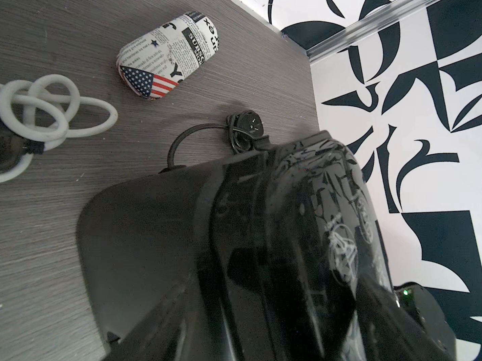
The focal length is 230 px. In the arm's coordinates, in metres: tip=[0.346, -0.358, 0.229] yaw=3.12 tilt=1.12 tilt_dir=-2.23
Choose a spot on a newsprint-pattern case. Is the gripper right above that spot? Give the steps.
Newsprint-pattern case: at (168, 55)
Spot straight below the gripper: (100, 264)
Gap right in the picture ≈ 0.011 m
Gap up in the picture ≈ 0.220 m
Picture right, in the arm's axes = (cos(yaw), sin(yaw)) = (cos(3.12), sin(3.12)) = (-1.000, 0.022)
Picture up, in the arm's axes = (-sin(yaw), cos(yaw)) = (-0.022, -1.000)
Move = gap right × picture right + gap up × picture up = 0.011 × (-1.000, 0.022) + 0.220 × (-0.022, -1.000) = (-0.016, -0.220) m
Goal = tip + move = (0.346, -0.358) + (-0.016, -0.220) = (0.330, -0.578) m
Distance to move = √((-0.016)² + (-0.220)²) = 0.221 m
Lined up (within 0.02 m)? 0.221 ≥ 0.02, so no
